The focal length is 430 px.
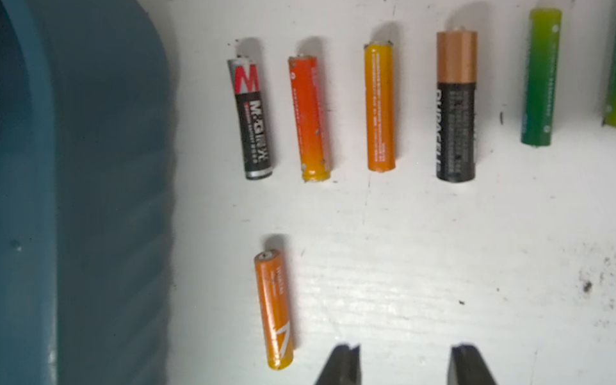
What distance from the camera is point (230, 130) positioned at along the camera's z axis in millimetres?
173

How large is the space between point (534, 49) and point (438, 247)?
7.6cm

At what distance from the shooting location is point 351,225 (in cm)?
16.9

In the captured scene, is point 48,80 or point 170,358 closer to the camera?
point 48,80

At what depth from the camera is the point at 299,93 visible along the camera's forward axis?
152 millimetres

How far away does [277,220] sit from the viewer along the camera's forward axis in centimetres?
17.8

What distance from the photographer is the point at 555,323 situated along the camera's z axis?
15.7 centimetres

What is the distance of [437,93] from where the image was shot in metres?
0.14

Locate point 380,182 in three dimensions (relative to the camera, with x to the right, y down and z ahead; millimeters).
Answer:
(28, -4, 161)

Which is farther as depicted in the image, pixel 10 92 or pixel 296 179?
pixel 10 92

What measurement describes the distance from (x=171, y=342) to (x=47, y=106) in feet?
0.40

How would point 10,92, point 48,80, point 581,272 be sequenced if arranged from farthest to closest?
point 10,92
point 581,272
point 48,80

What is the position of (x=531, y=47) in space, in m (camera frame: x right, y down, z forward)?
(0.073, -0.044, 0.126)

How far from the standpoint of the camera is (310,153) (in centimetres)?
15.8

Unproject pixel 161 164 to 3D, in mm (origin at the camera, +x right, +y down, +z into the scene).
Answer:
(-53, -11, 177)

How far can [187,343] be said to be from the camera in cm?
20.6

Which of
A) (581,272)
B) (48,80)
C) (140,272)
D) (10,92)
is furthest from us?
(10,92)

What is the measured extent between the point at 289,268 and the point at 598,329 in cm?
12.0

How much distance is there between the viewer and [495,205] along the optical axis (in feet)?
0.49

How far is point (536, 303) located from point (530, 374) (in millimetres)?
28

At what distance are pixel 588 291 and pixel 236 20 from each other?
16.1cm

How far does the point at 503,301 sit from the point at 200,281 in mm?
122

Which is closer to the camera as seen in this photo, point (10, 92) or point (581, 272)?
point (581, 272)
